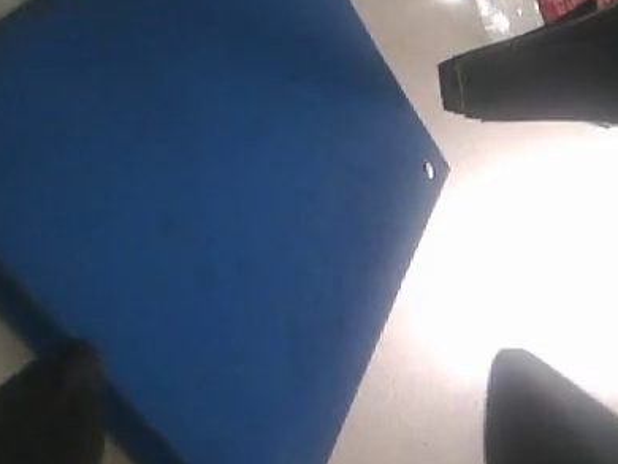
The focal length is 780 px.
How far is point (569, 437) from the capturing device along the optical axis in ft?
0.305

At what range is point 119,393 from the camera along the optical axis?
0.598 ft

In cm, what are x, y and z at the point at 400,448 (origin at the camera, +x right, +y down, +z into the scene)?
(3.4, 8.0, 29.0)

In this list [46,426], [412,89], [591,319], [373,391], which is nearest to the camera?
[46,426]

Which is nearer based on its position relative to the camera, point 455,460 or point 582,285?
point 455,460

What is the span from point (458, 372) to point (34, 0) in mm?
229

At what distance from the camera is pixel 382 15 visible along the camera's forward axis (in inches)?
14.02

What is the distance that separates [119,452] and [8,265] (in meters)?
0.056

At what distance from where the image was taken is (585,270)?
1.617 feet

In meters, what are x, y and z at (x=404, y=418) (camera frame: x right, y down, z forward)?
(0.037, 0.071, 0.297)

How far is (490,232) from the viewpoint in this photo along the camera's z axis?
39.7cm

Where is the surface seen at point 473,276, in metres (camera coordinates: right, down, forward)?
(0.078, 0.021, 0.370)

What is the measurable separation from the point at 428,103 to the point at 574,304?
0.565 feet

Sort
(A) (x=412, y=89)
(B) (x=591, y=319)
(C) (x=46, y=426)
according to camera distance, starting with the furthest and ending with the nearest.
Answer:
1. (B) (x=591, y=319)
2. (A) (x=412, y=89)
3. (C) (x=46, y=426)

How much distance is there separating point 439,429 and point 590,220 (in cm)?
26.3

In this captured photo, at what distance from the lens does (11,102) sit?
0.584ft

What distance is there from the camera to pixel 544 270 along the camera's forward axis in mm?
440

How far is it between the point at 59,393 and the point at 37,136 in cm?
9.7

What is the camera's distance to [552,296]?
0.441 meters

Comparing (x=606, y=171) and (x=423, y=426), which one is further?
(x=606, y=171)

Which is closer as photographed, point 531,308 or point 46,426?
point 46,426

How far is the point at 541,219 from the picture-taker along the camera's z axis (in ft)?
1.491

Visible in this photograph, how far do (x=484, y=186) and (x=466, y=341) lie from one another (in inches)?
3.61
